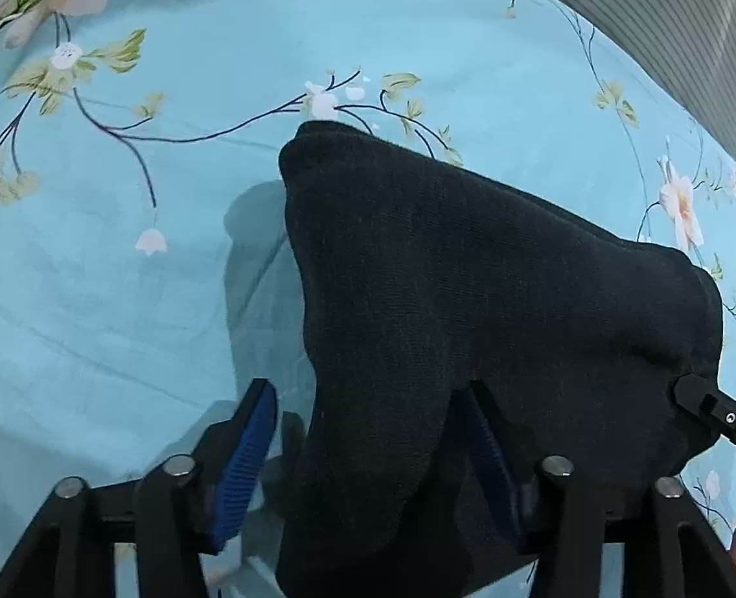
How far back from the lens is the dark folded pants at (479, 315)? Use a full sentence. In camera coordinates, the dark folded pants at (479, 315) have a depth of 12.4cm.
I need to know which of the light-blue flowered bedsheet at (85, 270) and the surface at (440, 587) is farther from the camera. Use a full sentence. When the light-blue flowered bedsheet at (85, 270) and the surface at (440, 587) are compared by camera distance, the farther is the light-blue flowered bedsheet at (85, 270).
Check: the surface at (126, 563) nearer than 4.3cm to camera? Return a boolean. False
